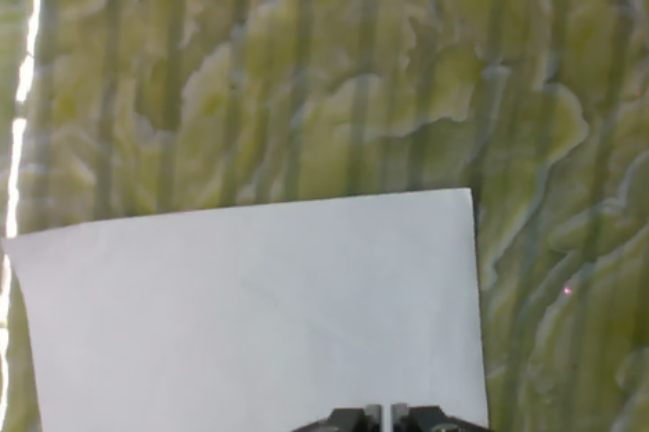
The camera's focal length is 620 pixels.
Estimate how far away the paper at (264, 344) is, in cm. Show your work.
Physical size ≈ 29.3 cm
Endpoints: (35, 369), (478, 322)
Size in pixels = √((478 − 35)² + (369 − 322)²) = 445 px
Depth = focal length × physical size ÷ size in pixels = 620 × 29.3 ÷ 445 = 40.8 cm
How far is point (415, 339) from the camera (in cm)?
41.1
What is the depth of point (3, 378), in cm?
41.3
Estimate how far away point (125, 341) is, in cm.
41.1
